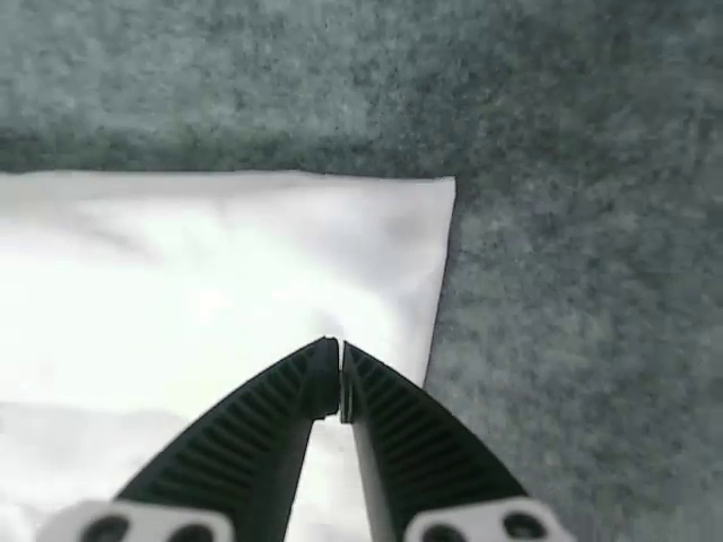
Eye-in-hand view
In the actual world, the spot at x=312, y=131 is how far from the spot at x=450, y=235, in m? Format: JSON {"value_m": 0.054}
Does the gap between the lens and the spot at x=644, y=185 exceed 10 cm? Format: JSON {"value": true}
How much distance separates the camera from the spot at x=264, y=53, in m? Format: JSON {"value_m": 0.145}
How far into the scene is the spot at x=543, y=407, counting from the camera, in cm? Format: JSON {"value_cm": 18.7}
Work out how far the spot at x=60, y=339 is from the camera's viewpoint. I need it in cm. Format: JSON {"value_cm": 18.1}
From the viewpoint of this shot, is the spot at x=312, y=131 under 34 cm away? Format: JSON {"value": true}
